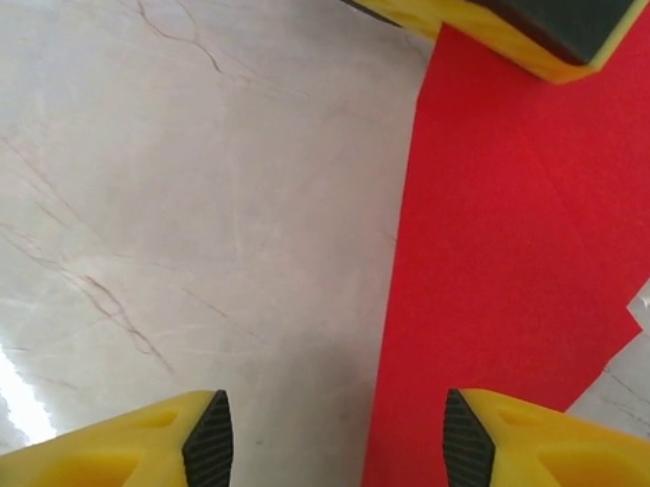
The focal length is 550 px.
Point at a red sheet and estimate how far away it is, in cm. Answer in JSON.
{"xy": [550, 195], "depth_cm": 14.5}
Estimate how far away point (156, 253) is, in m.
0.14
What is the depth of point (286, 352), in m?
0.13
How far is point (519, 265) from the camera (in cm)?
14.1
